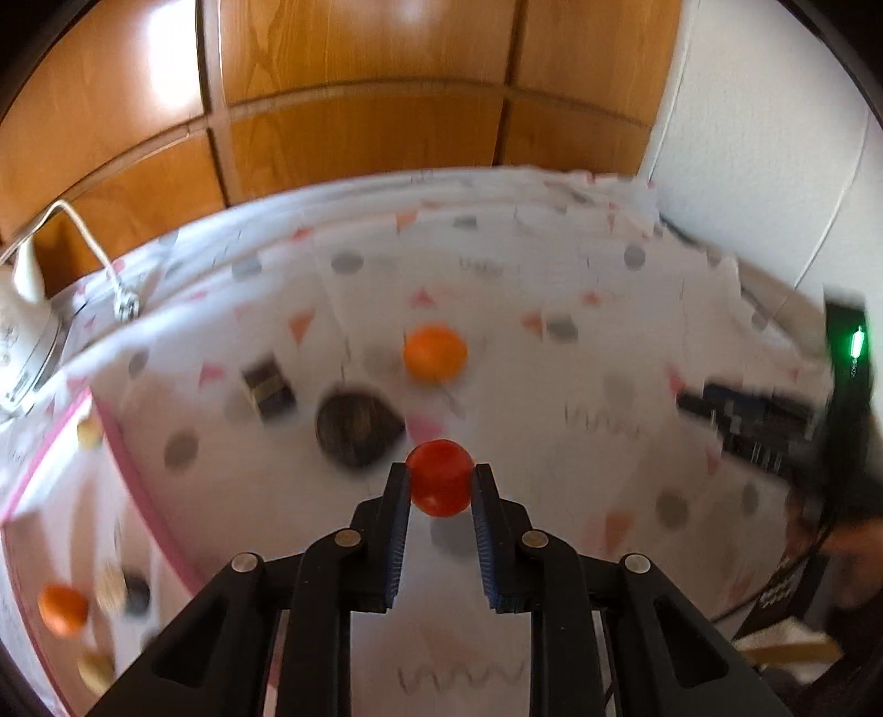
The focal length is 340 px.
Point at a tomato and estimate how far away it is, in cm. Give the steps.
Pixel: (442, 466)
Edge pixels: (436, 439), (448, 517)
Size in pixels = sqrt((448 - 436)**2 + (517 - 439)**2) = 79 px
Actual size ~ 3.1 cm
Depth = focal length * actual size / size in pixels = 340 * 3.1 / 79 = 13.3 cm
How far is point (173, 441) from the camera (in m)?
0.179
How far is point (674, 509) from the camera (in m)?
0.179
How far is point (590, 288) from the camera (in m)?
0.318
